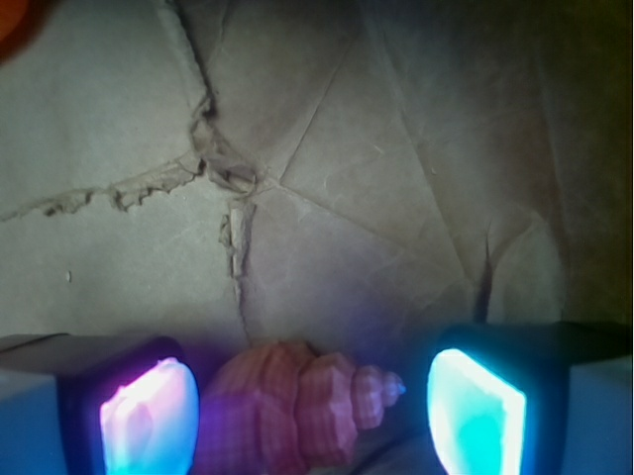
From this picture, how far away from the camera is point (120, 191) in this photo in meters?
0.08

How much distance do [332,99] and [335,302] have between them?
5.3cm

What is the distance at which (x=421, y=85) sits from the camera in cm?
8.5

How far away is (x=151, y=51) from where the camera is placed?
82mm

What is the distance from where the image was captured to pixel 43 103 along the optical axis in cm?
8.0

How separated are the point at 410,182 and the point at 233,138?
0.155ft

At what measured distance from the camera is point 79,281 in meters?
0.08

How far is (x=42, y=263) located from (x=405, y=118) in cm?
10.2

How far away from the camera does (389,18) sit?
0.273 feet

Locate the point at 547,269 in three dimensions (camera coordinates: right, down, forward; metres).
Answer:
(0.067, 0.008, 0.085)

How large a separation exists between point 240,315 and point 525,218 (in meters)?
0.08

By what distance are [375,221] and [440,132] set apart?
1.17 inches

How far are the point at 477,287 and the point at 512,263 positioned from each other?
1.1 centimetres

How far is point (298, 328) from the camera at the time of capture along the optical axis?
3.23 inches

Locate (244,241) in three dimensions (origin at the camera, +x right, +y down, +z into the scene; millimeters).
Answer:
(-14, 0, 83)

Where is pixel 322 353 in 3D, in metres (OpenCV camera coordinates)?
(0.005, 0.028, 0.082)

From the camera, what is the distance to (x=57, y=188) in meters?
0.08

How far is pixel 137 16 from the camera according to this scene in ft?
0.27
